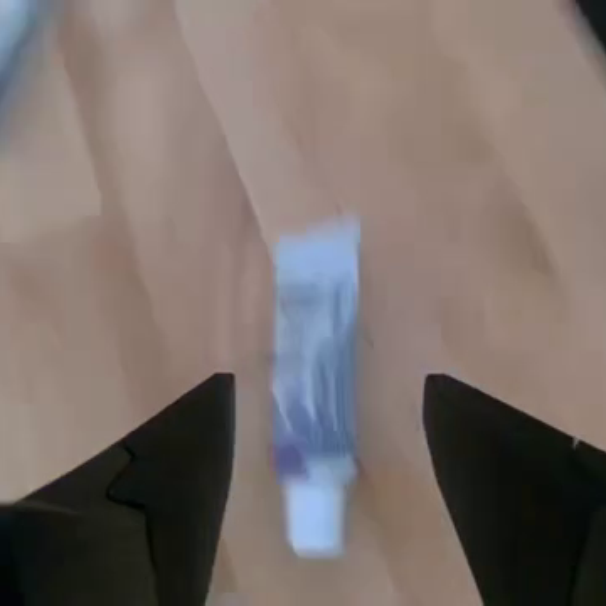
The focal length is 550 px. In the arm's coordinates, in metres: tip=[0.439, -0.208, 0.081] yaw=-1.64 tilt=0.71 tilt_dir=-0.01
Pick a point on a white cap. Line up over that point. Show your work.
White cap: at (315, 497)
Going straight down, the gripper lands at: (327, 439)
Gap right in the picture: about -0.004 m
Gap up in the picture: about -0.016 m
Picture right, in the arm's axes = (cos(yaw), sin(yaw)) = (cos(-1.64), sin(-1.64)) = (-0.069, -0.998)
Picture up, in the arm's axes = (-sin(yaw), cos(yaw)) = (0.998, -0.069)
Move = gap right * picture right + gap up * picture up = -0.004 * (-0.069, -0.998) + (-0.016) * (0.998, -0.069) = (-0.016, 0.005) m
Target = tip + move = (0.439, -0.208) + (-0.016, 0.005) = (0.423, -0.203) m
Length of the move = sqrt((-0.016)^2 + 0.005^2) = 0.017 m
Already lined up (within 0.02 m)? 0.017 < 0.02, so yes
